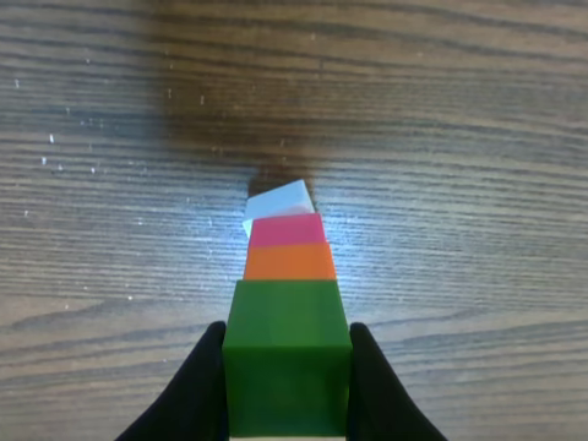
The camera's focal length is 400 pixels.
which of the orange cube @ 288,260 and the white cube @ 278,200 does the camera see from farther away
It's the white cube.

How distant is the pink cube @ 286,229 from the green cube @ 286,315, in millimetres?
It's about 48 mm.

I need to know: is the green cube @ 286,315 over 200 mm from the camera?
Nope.

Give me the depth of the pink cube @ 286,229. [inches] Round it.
I'd say 5 in.

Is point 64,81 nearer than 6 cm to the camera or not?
Nope.

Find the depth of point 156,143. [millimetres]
About 164 mm from the camera.

